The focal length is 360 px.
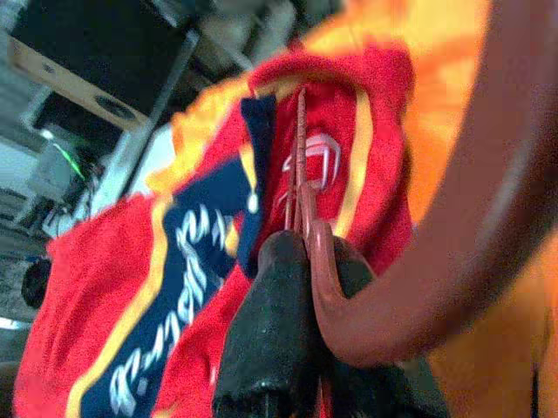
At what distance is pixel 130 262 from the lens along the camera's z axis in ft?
1.170

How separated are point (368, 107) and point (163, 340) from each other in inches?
9.52

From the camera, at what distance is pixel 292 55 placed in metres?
0.218

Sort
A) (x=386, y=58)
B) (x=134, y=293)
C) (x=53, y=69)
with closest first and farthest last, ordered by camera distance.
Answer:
(x=386, y=58) < (x=134, y=293) < (x=53, y=69)

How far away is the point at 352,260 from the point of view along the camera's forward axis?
0.072 metres

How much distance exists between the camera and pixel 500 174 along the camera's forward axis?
45 mm

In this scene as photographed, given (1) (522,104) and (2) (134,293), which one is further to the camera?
(2) (134,293)

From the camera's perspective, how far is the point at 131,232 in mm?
366

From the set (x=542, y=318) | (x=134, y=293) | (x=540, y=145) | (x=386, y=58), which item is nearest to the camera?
(x=540, y=145)

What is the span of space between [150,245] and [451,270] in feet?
1.135

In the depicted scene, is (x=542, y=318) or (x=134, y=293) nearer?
(x=542, y=318)

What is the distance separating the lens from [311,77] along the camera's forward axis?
0.225 m

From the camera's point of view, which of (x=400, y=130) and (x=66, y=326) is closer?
(x=400, y=130)

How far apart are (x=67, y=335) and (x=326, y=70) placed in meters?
0.349

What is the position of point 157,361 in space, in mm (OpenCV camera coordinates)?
(-99, 123, 281)

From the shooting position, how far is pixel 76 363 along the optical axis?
1.085 ft

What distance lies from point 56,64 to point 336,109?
86.2 centimetres

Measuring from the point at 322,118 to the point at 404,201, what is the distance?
0.239ft

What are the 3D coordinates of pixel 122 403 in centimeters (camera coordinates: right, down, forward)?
(-12.4, 15.2, 27.2)

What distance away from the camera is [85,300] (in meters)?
0.356

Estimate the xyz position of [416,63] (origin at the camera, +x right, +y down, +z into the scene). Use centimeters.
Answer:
(9.9, -10.7, 25.6)

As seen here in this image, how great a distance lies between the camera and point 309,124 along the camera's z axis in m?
0.225

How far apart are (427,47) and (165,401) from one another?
29.5 cm
